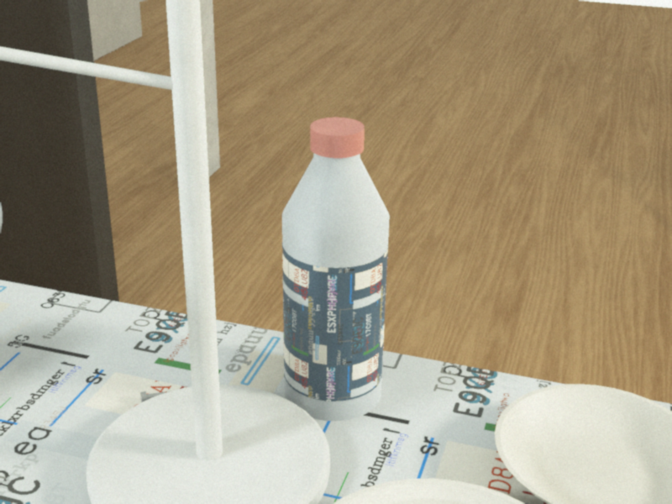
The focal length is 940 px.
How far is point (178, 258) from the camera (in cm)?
204.6
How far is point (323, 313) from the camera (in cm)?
53.9
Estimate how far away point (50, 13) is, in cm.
149.4
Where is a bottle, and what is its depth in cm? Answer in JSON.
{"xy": [334, 279], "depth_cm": 52.8}
